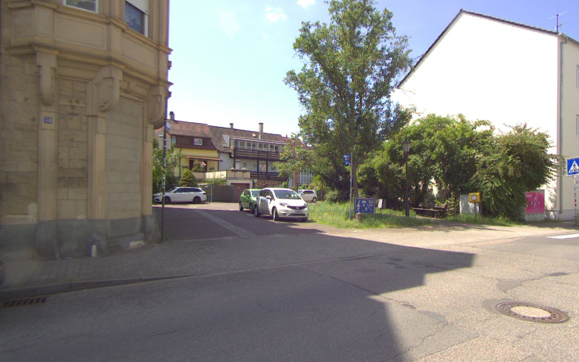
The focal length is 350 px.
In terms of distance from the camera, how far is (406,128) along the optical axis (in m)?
21.5

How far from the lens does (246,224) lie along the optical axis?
13477mm

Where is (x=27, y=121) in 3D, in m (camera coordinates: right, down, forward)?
(-5.27, -1.14, 7.40)

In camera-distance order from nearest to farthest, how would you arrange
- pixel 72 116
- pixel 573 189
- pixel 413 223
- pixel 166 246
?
1. pixel 72 116
2. pixel 166 246
3. pixel 413 223
4. pixel 573 189

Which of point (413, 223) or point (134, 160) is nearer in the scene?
point (134, 160)

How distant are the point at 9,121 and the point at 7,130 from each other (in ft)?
0.58

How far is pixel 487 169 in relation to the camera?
54.3 feet

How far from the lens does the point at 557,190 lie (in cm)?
1807

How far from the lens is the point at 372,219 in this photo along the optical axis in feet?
47.9

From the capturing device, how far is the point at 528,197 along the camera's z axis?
55.6 ft

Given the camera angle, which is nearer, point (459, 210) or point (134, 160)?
point (134, 160)

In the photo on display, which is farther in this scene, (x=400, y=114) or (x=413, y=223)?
(x=400, y=114)

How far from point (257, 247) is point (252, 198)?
12.3 metres

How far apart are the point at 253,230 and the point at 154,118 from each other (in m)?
4.55

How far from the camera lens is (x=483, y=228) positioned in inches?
525

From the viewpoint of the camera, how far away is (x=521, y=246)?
895 centimetres

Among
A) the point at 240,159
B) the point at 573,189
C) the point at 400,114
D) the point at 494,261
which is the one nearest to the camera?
the point at 494,261

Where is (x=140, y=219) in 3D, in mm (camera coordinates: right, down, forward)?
(-3771, 946, 9138)

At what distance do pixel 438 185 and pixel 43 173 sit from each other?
61.7ft

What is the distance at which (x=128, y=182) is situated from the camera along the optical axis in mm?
8825

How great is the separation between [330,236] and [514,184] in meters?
11.2

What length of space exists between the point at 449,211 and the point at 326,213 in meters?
6.84

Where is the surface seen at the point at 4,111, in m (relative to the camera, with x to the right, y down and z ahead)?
(-5.57, -1.30, 7.22)
